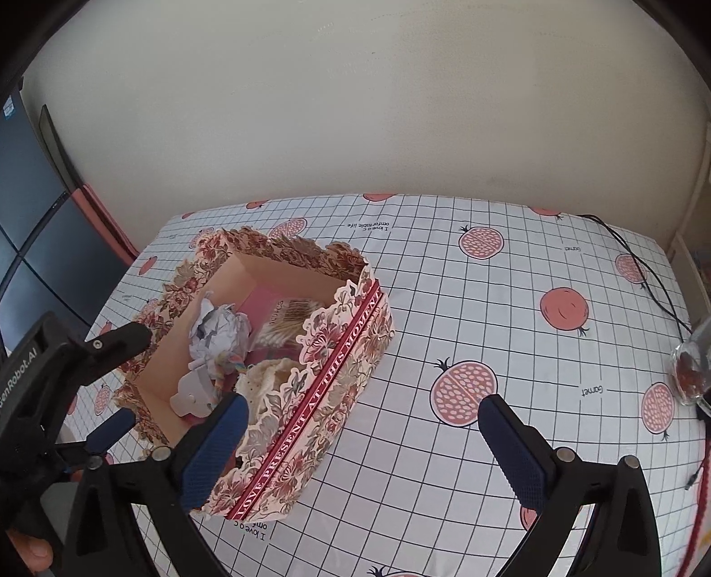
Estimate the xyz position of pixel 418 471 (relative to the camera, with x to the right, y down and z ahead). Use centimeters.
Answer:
(5.6, 16.1, 19.9)

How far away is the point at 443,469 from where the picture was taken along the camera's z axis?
0.195 m

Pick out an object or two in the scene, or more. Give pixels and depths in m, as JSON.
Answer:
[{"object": "desk", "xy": [491, 311], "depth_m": 0.284}]

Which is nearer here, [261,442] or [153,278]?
[261,442]

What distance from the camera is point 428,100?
0.367m

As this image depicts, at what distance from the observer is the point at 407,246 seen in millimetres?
380

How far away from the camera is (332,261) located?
24.8cm

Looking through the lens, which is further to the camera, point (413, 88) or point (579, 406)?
point (413, 88)

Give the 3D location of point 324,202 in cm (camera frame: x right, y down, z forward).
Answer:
(-5.8, -16.3, 50.4)

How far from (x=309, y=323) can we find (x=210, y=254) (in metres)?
0.220

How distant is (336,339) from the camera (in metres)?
0.197

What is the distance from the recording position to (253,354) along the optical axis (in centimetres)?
30.0

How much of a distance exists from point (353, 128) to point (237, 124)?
0.273m

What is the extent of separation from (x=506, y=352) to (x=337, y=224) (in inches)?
12.65

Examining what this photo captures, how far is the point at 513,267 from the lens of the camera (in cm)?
31.5

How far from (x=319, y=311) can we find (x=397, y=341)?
135 millimetres

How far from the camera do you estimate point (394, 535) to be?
0.163 metres

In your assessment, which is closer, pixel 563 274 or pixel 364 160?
pixel 563 274
